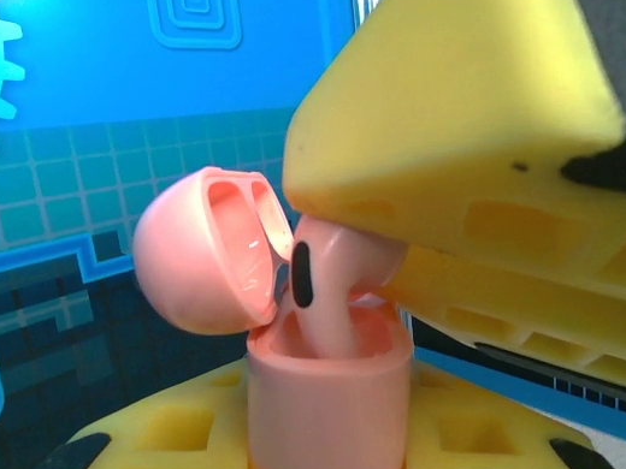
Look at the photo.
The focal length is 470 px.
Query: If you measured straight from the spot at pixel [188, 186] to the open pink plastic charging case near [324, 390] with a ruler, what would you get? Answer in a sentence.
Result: The distance separating the spot at pixel [188, 186] and the open pink plastic charging case near [324, 390] is roughly 3.1 cm.
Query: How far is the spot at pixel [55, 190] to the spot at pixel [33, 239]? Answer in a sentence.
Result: The spot at pixel [55, 190] and the spot at pixel [33, 239] are 5.1 cm apart.
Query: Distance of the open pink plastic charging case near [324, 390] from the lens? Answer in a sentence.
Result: The open pink plastic charging case near [324, 390] has a depth from the camera of 5.1 cm.
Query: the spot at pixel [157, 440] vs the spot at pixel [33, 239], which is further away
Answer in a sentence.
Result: Depth comparison of the spot at pixel [157, 440] and the spot at pixel [33, 239]: the farther is the spot at pixel [33, 239].
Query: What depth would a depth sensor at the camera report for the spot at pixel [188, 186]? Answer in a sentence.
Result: From where the picture was taken, the spot at pixel [188, 186] is about 6.2 cm away.
